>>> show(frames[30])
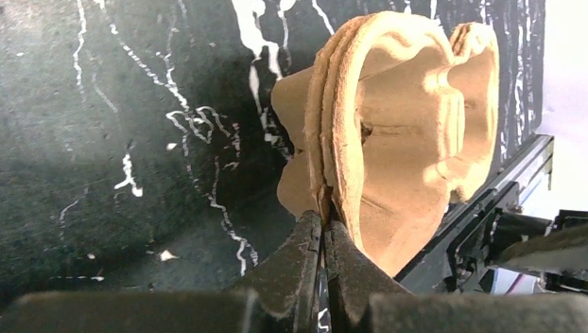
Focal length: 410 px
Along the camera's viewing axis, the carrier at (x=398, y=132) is 20.2 centimetres out.
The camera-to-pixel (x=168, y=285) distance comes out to 16.6 centimetres.
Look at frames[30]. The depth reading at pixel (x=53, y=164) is 13.3 centimetres.
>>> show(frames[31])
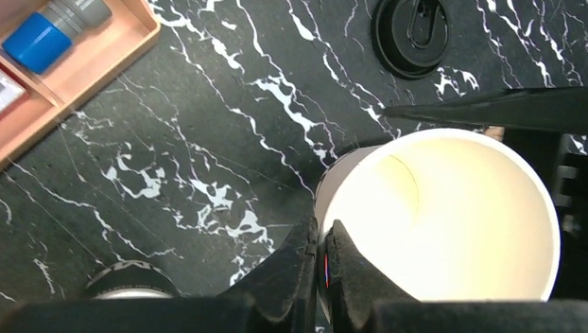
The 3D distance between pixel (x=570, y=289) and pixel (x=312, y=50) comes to 26.8 centimetres.
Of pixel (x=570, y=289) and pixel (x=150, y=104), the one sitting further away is pixel (x=150, y=104).
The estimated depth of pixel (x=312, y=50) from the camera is 36.3 centimetres.
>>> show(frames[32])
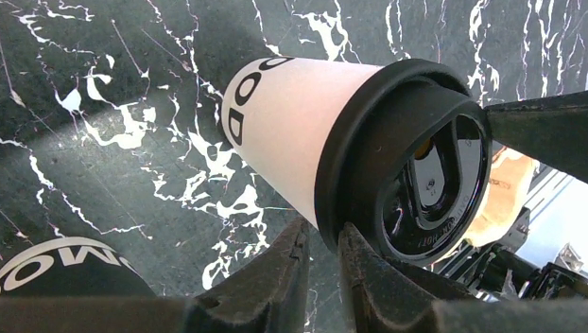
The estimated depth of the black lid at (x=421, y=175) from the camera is 14.9 centimetres.
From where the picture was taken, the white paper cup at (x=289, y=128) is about 16.9 centimetres away.
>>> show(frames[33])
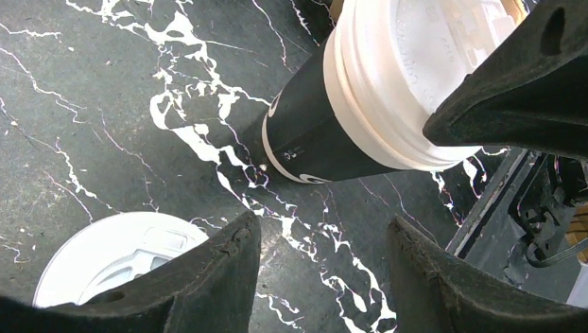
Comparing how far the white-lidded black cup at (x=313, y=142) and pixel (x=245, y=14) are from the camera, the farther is pixel (x=245, y=14).
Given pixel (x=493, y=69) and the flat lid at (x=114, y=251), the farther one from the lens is the flat lid at (x=114, y=251).
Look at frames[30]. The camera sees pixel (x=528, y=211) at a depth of 56.7 centimetres.
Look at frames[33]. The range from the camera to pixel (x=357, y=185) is 29.0 centimetres.
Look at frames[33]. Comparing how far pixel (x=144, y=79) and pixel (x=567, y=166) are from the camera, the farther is pixel (x=567, y=166).
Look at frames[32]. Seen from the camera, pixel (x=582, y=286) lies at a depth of 41.8 centimetres.
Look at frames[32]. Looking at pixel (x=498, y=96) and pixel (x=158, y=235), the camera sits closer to pixel (x=158, y=235).
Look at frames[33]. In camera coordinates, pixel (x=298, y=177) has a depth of 25.4 centimetres.
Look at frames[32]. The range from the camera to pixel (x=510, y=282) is 48.2 centimetres.
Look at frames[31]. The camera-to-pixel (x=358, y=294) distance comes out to 7.7 centimetres.
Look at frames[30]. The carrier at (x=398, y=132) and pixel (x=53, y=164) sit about 14.6 centimetres from each other.
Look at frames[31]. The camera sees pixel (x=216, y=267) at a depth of 34.7 centimetres.
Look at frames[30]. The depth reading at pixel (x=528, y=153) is 53.5 centimetres.
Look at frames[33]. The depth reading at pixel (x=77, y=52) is 22.4 centimetres.
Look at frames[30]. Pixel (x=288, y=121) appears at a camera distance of 17.8 centimetres.
